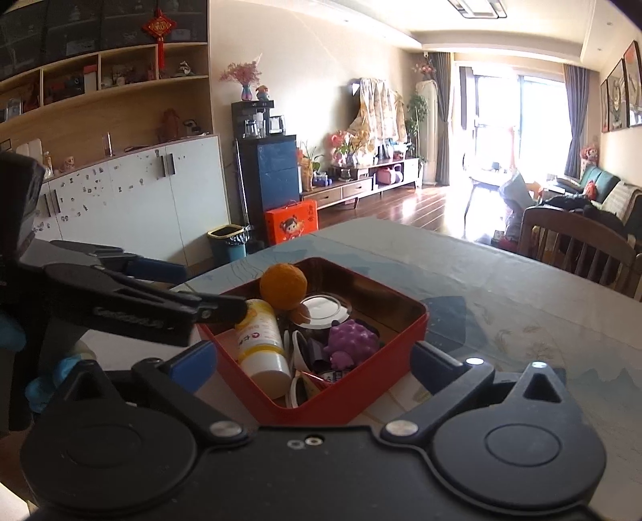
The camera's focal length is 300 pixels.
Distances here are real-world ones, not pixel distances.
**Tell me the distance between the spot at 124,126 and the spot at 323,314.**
213.7 centimetres

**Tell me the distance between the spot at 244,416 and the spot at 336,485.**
24.1 centimetres

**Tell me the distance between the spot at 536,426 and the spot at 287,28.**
331.3 centimetres

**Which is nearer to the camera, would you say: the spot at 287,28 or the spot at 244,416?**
The spot at 244,416

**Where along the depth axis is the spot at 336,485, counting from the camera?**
4.3 centimetres

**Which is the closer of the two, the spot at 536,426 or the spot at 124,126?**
The spot at 536,426

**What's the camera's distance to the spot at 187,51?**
159.8 centimetres

